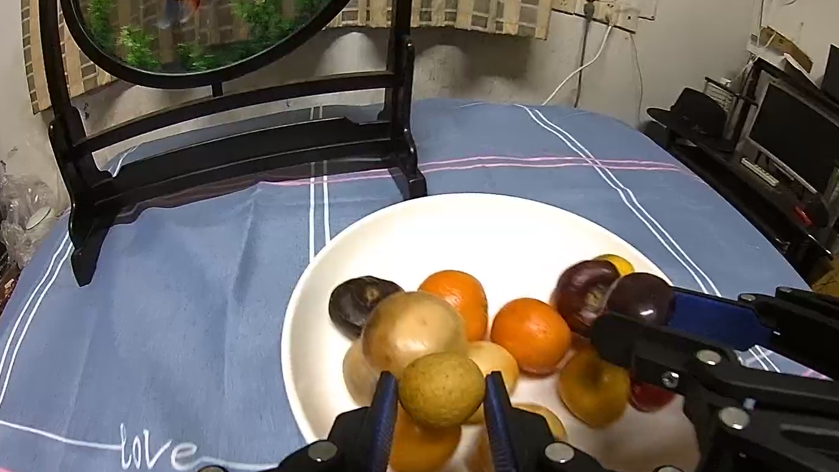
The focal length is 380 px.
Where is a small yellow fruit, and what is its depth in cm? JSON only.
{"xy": [440, 390], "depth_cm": 11.0}
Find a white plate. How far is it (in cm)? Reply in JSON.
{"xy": [515, 244], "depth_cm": 27.9}
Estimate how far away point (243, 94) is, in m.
0.265
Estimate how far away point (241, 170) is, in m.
0.312
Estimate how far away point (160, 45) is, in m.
0.201
